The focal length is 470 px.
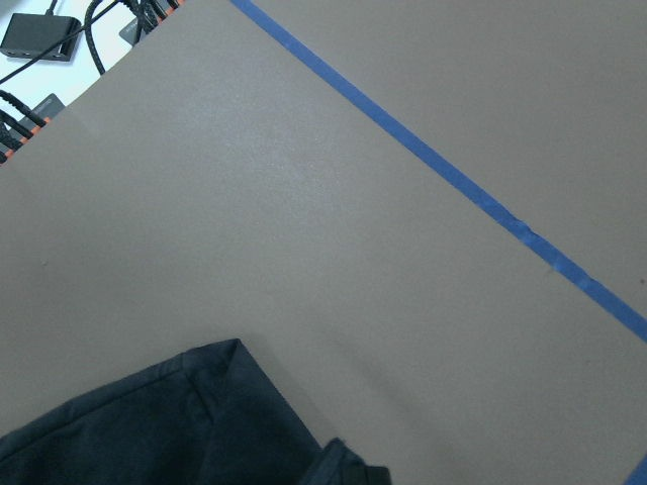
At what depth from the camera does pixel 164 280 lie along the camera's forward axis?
287 millimetres

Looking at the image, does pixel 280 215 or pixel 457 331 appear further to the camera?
pixel 280 215

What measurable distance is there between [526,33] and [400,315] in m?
0.204

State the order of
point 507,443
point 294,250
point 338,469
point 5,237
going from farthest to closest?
point 5,237
point 294,250
point 507,443
point 338,469

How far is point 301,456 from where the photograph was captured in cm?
24.4

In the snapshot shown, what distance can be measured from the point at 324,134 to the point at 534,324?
0.555 ft

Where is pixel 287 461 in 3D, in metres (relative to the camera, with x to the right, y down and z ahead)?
(-0.019, 0.114, 0.242)

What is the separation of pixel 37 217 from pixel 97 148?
60 mm

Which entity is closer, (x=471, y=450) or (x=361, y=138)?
(x=471, y=450)

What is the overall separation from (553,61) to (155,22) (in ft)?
0.992

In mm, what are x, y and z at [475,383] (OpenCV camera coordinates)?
(81, 77, 252)

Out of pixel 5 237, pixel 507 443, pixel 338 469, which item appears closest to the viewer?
pixel 338 469

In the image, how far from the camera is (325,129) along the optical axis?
0.303 meters

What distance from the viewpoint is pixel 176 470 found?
0.822 feet

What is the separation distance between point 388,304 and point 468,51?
0.578 feet

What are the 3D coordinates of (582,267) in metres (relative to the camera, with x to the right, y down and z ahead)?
(0.145, 0.015, 0.263)

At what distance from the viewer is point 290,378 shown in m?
0.264

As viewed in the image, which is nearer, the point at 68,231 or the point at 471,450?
the point at 471,450

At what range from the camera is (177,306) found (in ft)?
0.926

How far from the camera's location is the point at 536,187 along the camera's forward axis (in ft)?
0.912

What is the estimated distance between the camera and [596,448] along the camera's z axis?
0.237m

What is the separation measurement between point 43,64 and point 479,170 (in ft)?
1.415

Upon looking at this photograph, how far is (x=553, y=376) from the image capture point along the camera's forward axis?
9.80 inches
